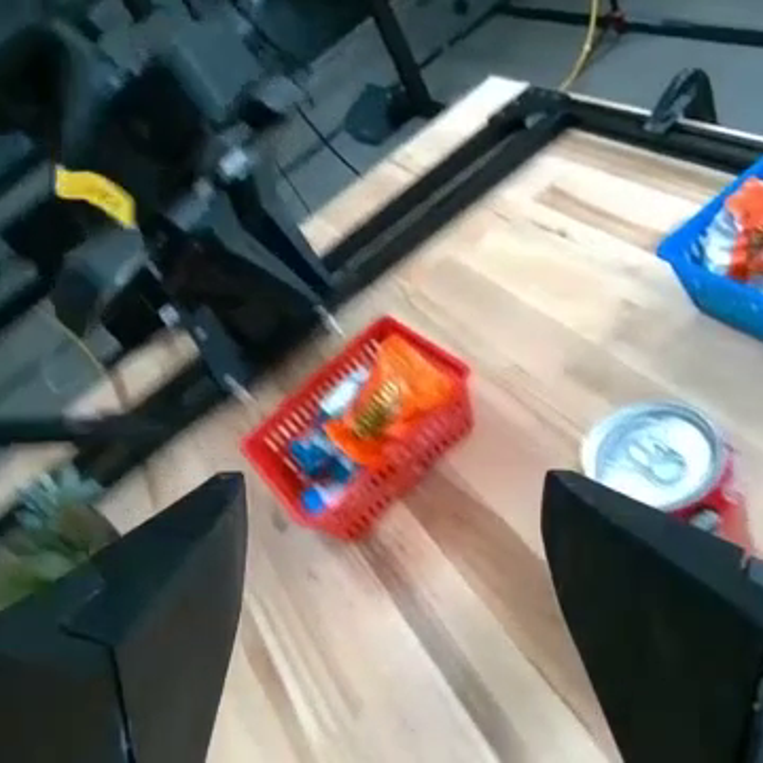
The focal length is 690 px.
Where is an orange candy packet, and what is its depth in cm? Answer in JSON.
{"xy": [407, 388], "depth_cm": 47.3}
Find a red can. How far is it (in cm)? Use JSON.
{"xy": [658, 454], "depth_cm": 28.4}
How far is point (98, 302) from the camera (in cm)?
29.1
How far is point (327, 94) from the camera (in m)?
3.336
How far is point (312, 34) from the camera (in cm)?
340.7
